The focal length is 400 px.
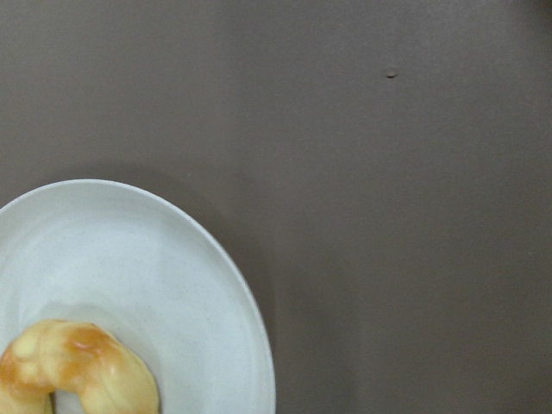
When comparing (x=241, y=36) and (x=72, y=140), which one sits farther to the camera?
(x=72, y=140)

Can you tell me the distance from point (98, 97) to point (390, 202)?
0.580 feet

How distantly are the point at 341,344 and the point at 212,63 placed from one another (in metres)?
0.164

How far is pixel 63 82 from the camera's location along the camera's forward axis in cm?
24.1

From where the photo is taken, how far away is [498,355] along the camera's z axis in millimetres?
187

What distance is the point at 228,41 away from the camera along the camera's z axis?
0.711 ft

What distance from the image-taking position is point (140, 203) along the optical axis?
21.1 centimetres

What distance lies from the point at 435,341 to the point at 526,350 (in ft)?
0.132

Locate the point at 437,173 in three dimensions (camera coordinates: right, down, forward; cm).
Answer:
(7.8, -1.5, 19.3)

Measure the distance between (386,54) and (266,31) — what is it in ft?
0.210

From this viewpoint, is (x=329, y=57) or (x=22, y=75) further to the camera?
(x=22, y=75)

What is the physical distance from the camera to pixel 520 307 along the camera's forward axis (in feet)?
0.606

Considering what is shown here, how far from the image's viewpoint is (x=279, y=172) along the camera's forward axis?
210 millimetres

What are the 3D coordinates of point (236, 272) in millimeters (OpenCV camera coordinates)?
(-20, 34, 202)

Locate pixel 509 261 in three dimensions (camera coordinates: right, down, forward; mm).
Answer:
(108, 26, 186)

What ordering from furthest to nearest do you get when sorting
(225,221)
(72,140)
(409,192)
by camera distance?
(72,140) > (225,221) > (409,192)

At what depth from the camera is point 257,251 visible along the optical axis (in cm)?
21.3

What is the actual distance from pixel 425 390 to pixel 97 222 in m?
0.193

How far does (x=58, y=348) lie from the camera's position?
20.2 cm

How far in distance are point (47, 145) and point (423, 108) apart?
218mm

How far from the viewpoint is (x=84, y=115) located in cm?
23.7

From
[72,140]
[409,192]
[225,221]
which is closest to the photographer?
[409,192]

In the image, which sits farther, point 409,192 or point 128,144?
point 128,144
